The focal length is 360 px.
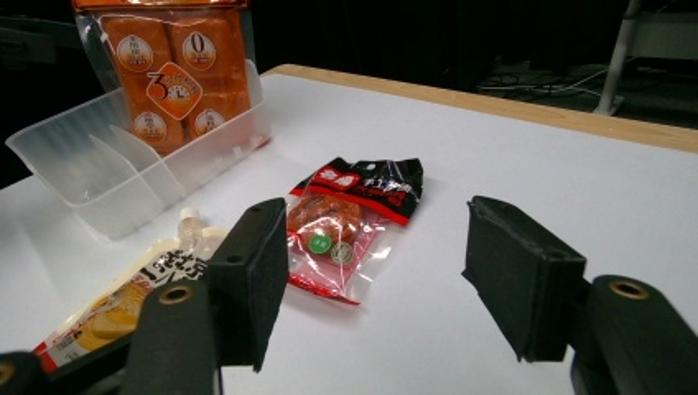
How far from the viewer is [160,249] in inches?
12.12

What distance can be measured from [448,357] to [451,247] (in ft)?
0.272

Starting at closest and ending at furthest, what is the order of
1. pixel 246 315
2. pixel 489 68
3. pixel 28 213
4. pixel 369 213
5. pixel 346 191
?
pixel 246 315
pixel 369 213
pixel 346 191
pixel 28 213
pixel 489 68

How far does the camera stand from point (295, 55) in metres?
1.556

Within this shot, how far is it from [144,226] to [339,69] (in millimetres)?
1414

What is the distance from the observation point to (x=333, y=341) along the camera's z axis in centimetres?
22.3

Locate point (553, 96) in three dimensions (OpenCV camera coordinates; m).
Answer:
(0.994, -0.490, 1.720)

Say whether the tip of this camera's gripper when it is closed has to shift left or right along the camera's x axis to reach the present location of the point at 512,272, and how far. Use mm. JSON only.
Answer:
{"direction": "right", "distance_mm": 27}

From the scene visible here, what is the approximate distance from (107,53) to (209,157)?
15.8cm

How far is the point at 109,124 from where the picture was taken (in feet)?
1.365

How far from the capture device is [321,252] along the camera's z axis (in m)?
0.261

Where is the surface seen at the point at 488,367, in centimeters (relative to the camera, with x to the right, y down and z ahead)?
(7.6, 9.3, 19.4)

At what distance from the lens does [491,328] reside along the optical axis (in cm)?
21.0

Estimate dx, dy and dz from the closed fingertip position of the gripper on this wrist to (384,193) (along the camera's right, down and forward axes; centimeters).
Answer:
(2.2, -1.0, 19.3)

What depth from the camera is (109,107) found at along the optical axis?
0.412m

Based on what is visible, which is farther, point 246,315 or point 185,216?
point 185,216

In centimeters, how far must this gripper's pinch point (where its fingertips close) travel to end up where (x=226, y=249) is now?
5.1

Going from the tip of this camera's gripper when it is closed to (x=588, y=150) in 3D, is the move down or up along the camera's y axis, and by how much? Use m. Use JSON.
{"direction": "up", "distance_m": 0.049}

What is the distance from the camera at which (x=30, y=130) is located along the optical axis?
37.0 cm

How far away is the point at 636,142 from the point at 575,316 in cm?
35.1

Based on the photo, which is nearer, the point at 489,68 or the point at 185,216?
the point at 185,216

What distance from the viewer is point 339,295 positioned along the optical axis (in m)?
0.237

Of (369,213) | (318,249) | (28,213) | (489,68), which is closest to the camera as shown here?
(318,249)

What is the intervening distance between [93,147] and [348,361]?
1.279ft

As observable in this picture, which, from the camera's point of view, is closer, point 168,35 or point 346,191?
point 346,191

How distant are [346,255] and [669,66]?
2.128 metres

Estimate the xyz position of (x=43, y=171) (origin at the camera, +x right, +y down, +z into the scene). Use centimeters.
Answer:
(-32.2, -2.7, 37.4)
